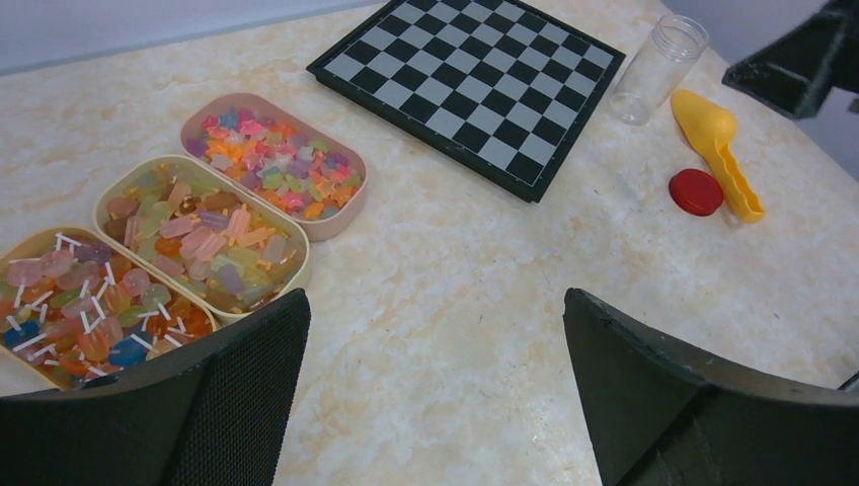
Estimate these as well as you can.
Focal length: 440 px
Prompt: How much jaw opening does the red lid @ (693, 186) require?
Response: 6.1 centimetres

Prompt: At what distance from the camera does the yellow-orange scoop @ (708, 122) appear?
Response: 56.5 centimetres

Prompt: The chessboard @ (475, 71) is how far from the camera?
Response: 56.1 centimetres

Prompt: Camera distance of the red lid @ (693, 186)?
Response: 53.6 centimetres

